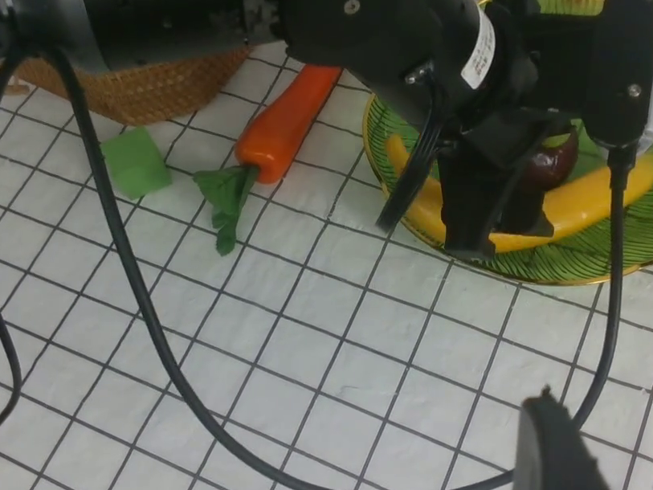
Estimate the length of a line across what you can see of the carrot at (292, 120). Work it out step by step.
True size: about 3.4 cm
Opposite edges: (268, 106), (308, 130)
Size in the image = sqrt((308 - 268)^2 + (130 - 106)^2) = 47 px
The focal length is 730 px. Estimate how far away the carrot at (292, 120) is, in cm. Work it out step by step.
Depth = focal length * true size / size in the image = 730 * 3.4 / 47 = 52.8 cm
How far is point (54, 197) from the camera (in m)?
0.57
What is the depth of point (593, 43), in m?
0.33
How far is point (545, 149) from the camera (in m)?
0.48
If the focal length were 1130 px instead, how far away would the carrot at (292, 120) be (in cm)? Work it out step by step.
Depth = focal length * true size / size in the image = 1130 * 3.4 / 47 = 81.7 cm
